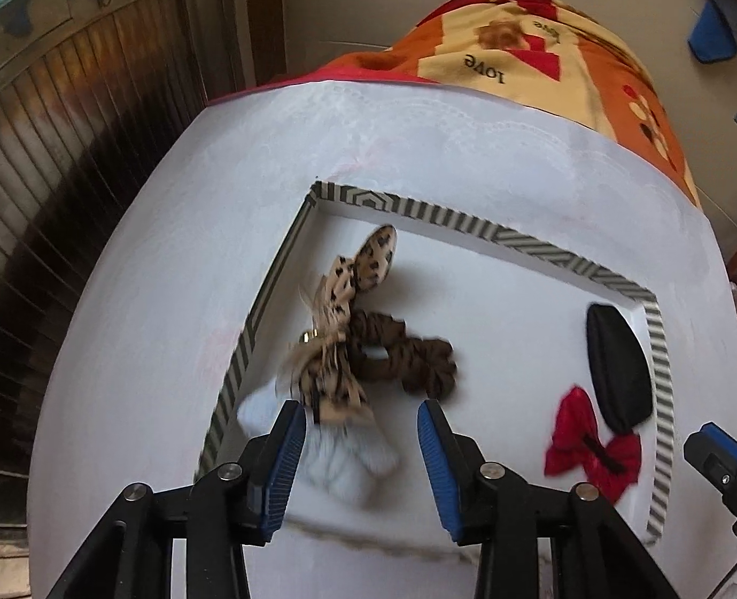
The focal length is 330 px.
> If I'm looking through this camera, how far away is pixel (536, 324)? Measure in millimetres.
235 millimetres
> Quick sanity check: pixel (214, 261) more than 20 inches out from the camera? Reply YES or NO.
NO
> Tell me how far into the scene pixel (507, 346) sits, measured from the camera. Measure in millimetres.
224 millimetres
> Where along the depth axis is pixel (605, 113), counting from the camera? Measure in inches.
11.8 inches
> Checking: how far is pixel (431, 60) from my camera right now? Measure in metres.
0.294 metres
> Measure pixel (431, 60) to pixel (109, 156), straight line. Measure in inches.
15.8 inches
